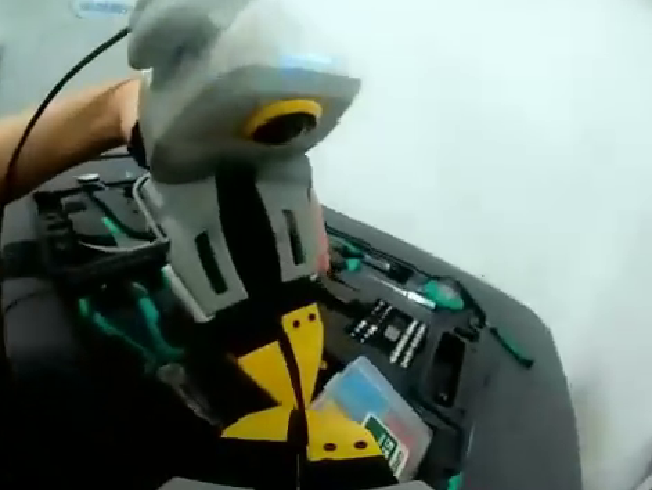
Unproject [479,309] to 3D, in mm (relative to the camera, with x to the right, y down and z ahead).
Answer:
(192, 74, 321)

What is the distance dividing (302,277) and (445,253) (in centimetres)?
53.2

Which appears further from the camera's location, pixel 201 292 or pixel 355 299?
pixel 355 299

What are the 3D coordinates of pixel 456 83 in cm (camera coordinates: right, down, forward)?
(27.8, -34.7, 51.0)

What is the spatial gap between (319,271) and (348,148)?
59.0 centimetres

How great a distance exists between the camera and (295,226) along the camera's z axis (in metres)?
0.136

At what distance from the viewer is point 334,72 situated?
0.077 m

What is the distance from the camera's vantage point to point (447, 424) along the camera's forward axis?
0.151 m

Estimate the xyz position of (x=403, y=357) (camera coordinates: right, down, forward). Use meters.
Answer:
(0.062, 0.086, 0.211)

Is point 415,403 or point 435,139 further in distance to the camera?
point 435,139

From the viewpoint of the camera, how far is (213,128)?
0.077 meters

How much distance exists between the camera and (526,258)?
49.8 cm

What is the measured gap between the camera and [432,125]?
0.560 metres

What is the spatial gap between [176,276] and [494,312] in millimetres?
482

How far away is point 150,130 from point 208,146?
0.89 inches

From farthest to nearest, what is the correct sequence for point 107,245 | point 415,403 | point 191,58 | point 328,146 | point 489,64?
point 328,146
point 489,64
point 107,245
point 415,403
point 191,58

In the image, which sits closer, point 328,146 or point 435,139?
point 435,139

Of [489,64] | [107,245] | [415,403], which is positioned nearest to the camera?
[415,403]

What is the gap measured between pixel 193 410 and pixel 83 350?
0.261ft

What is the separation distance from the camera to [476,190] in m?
0.537

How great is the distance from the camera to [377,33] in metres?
0.568

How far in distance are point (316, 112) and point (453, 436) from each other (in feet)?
0.615

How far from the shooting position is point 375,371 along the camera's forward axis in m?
0.168
